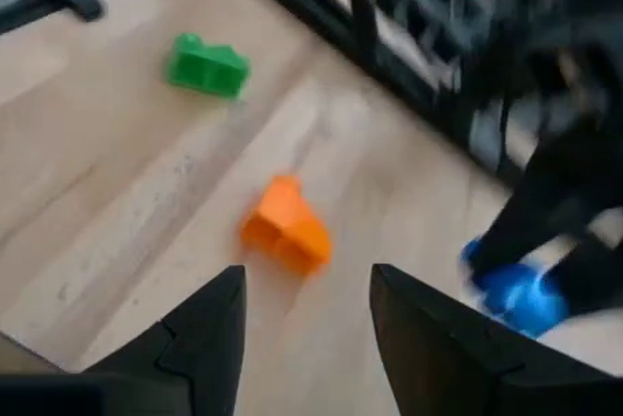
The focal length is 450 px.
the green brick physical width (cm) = 3.7
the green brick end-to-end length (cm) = 6.6
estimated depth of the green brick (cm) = 36.8
